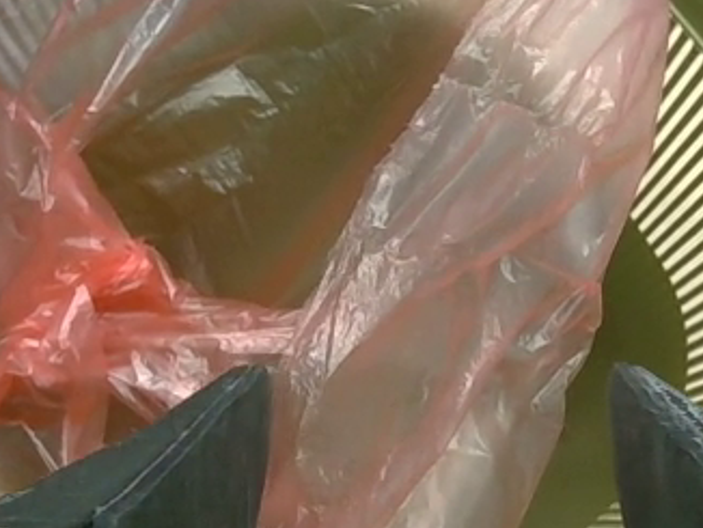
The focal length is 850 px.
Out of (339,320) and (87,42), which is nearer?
(339,320)

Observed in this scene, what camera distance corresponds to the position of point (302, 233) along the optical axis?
0.280 metres

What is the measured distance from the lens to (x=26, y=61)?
230 millimetres

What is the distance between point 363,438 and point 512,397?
40mm

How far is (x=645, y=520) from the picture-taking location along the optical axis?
0.118m

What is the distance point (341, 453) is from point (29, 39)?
136 millimetres

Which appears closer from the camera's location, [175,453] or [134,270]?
[175,453]

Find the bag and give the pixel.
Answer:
[451,248]

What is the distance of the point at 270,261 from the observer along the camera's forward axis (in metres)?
0.285

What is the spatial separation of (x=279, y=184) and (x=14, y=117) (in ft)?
0.265

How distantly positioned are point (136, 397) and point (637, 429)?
0.131 metres

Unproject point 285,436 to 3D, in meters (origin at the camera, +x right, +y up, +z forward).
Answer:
(-0.013, -0.035, 0.172)

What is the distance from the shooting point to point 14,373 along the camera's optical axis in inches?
8.32

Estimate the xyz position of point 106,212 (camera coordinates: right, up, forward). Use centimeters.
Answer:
(-6.6, 1.4, 23.9)

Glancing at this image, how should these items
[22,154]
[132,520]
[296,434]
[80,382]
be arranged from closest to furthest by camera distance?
[132,520], [296,434], [80,382], [22,154]

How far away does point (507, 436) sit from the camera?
19.2cm

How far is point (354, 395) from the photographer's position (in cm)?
17.6

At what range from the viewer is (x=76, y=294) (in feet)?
0.706
